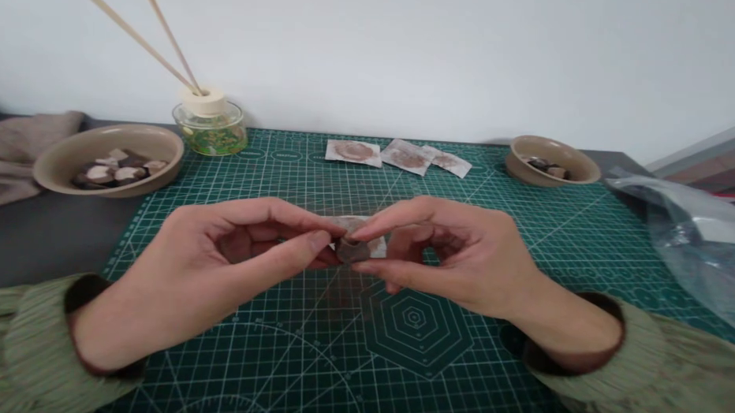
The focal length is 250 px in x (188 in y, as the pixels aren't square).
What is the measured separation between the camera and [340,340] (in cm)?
18.6

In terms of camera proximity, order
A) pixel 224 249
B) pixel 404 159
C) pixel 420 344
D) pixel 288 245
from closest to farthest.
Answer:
pixel 288 245
pixel 224 249
pixel 420 344
pixel 404 159

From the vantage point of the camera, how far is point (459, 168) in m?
0.355

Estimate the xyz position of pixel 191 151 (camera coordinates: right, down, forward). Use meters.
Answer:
(-0.205, -0.085, 0.256)

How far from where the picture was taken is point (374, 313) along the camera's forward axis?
206mm

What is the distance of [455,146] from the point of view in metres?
0.396

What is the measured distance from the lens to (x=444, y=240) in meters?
0.202

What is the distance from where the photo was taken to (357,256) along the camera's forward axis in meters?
0.152

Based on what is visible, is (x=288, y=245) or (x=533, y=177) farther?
(x=533, y=177)

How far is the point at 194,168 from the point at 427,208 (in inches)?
9.89

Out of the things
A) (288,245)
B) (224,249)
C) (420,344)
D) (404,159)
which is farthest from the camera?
(404,159)

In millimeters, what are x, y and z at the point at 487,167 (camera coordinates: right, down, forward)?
(167, -74, 379)

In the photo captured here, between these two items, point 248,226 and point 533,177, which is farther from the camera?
point 533,177

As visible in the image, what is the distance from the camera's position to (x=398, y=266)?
15.4cm

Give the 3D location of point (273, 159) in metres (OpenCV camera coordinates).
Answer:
(-0.115, -0.076, 0.284)

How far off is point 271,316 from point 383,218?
13.6cm

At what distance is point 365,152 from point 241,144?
15.8 cm

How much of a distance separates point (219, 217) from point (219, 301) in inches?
2.19

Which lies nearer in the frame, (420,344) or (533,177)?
(420,344)

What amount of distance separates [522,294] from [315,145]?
28.4cm

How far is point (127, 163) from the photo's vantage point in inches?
8.24

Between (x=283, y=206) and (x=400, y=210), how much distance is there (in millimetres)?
69

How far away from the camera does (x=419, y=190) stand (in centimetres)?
31.2
